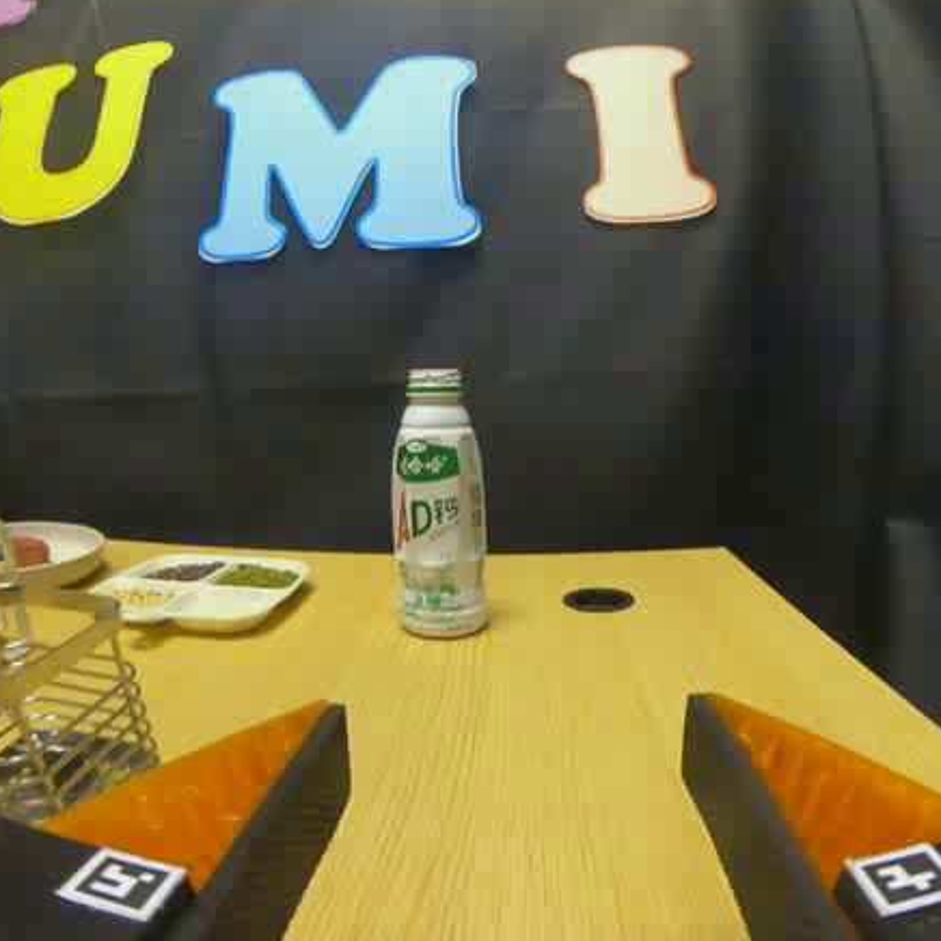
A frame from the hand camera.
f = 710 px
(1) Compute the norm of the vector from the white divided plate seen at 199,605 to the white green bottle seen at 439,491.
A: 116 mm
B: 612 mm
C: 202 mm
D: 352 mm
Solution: C: 202 mm
